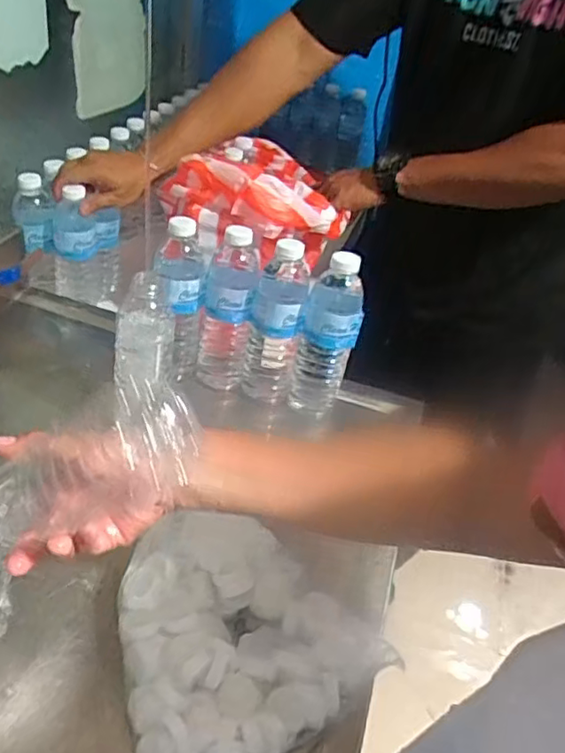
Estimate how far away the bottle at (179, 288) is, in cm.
72.7
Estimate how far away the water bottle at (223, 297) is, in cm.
72.4
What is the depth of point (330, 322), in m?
0.671
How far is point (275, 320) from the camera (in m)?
0.682
